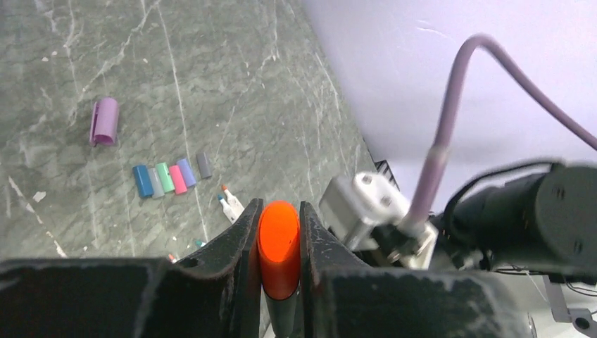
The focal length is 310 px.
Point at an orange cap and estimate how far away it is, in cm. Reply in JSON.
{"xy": [279, 235], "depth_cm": 10.4}
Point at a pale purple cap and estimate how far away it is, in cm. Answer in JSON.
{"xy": [104, 119], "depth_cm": 27.0}
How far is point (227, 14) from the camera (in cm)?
46.3
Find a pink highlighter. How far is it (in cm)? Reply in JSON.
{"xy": [174, 169], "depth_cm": 32.2}
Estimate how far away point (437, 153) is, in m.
0.139
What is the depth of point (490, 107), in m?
0.622
